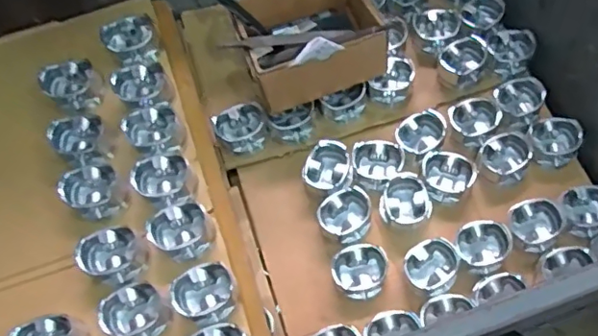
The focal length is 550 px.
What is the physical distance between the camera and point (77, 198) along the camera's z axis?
0.779 m

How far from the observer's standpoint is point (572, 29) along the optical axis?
0.751 metres

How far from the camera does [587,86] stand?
29.44 inches

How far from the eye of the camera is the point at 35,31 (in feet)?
3.143

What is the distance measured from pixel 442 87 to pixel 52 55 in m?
0.625

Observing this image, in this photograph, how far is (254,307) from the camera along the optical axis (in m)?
0.726

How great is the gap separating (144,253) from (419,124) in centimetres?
43.6

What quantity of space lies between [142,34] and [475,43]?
0.520 metres

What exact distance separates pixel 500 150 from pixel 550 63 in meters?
0.175

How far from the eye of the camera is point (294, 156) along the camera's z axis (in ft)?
2.837

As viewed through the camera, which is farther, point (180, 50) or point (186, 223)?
point (180, 50)

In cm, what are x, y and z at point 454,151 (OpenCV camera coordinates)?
(23.8, -2.6, 81.8)

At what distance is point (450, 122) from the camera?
2.642 feet

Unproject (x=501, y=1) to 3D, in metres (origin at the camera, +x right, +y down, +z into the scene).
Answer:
(0.331, -0.272, 0.883)

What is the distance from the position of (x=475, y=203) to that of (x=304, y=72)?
0.312 m

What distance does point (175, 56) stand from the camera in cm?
93.3

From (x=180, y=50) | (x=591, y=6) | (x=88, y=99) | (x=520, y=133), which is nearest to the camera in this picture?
(x=591, y=6)

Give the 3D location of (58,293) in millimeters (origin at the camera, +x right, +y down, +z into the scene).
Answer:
(-314, 168, 757)

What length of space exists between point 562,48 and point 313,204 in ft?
1.441

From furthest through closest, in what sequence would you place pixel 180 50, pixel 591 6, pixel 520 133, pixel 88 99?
pixel 180 50 > pixel 88 99 > pixel 520 133 > pixel 591 6

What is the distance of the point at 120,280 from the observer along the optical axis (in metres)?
0.722

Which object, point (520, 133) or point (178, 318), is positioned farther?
point (520, 133)

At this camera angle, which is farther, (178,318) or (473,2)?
(473,2)
